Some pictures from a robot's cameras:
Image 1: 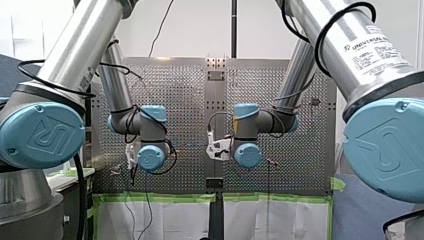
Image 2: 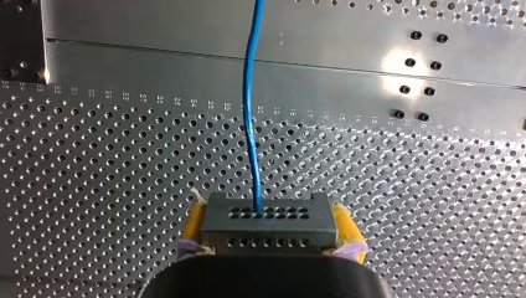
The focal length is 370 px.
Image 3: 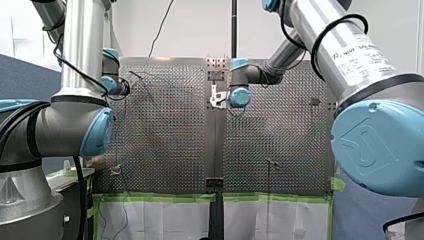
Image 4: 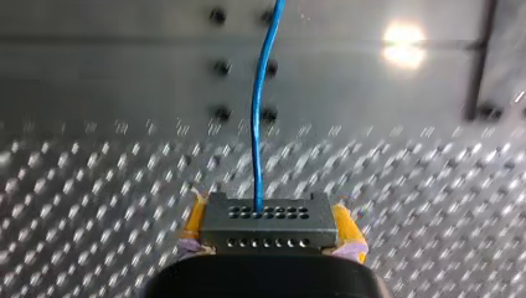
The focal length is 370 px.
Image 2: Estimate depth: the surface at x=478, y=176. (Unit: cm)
47.8cm
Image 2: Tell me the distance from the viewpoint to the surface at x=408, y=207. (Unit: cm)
49.1cm
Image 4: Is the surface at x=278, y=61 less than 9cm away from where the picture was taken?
No
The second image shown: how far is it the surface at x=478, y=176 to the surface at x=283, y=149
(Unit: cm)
25.1cm
